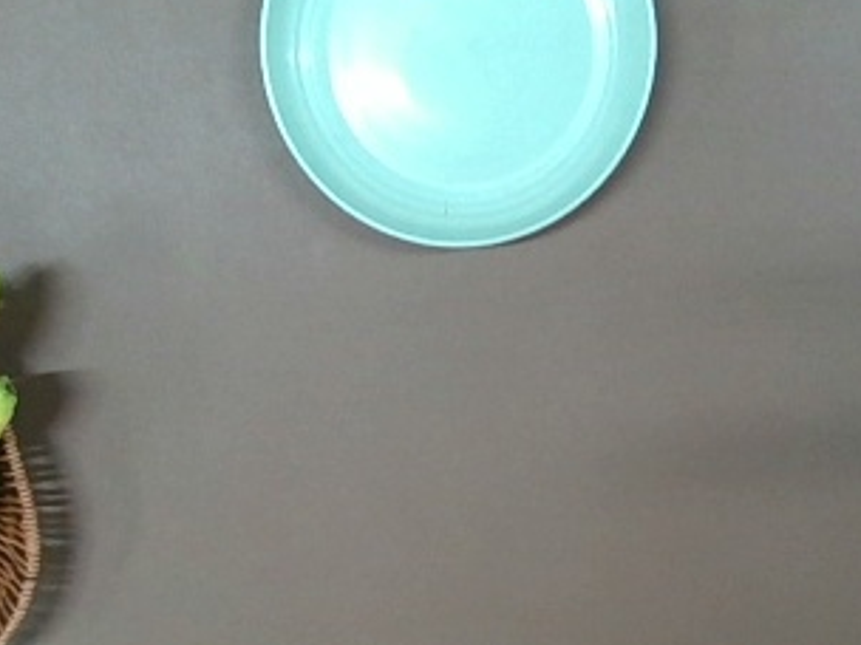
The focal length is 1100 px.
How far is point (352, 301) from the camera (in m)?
0.60
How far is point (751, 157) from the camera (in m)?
0.58
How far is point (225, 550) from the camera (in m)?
0.63
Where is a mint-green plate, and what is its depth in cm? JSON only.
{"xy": [463, 41], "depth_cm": 56.7}
